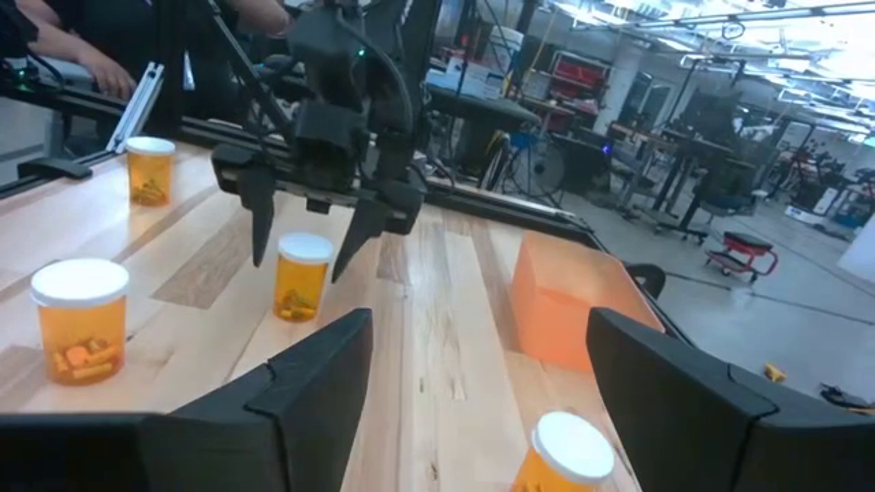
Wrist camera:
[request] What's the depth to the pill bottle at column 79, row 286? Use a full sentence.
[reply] The camera's distance to the pill bottle at column 79, row 286 comes out to 25.3 centimeters.
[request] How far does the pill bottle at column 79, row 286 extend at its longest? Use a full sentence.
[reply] The true length of the pill bottle at column 79, row 286, not its pixel size, is 7.6 centimeters.
